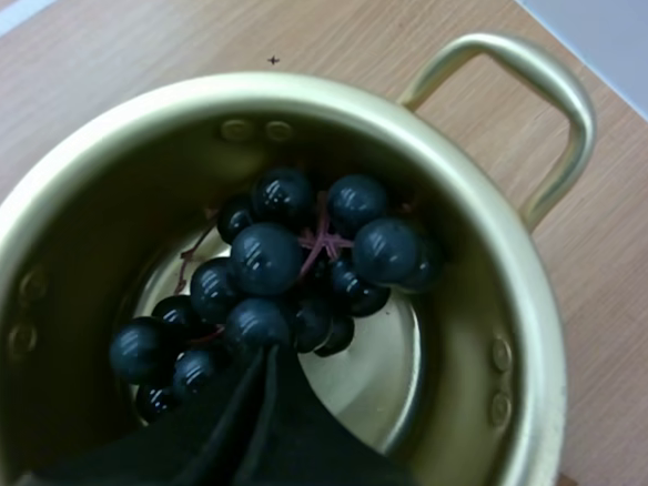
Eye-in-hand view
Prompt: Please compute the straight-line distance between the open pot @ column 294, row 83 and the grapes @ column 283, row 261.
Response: 5.2 centimeters

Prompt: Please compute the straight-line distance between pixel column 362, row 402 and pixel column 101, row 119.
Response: 13.6 centimeters

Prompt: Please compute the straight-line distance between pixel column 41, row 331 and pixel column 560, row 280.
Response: 20.1 centimeters

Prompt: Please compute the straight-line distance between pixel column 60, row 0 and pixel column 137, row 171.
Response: 15.1 centimeters

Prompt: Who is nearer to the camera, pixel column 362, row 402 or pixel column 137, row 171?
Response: Pixel column 137, row 171

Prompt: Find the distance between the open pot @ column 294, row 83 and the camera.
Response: 12.5 centimeters

